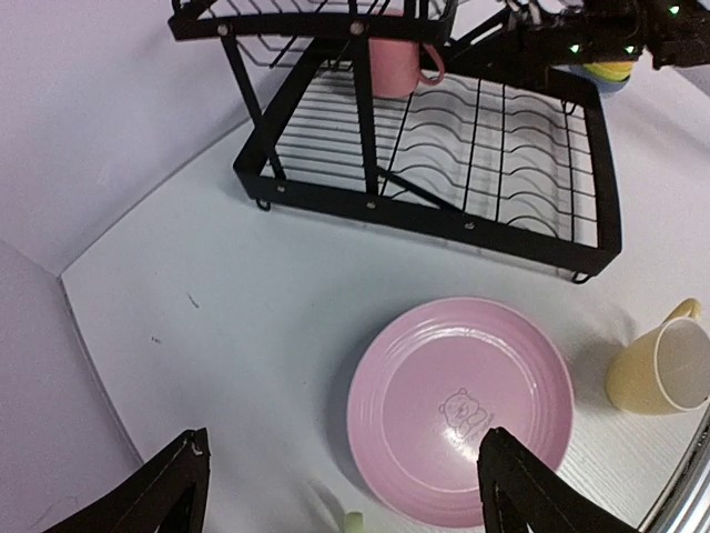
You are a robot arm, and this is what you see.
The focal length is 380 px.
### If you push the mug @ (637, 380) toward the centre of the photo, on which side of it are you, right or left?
Right.

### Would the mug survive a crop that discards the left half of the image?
Yes.

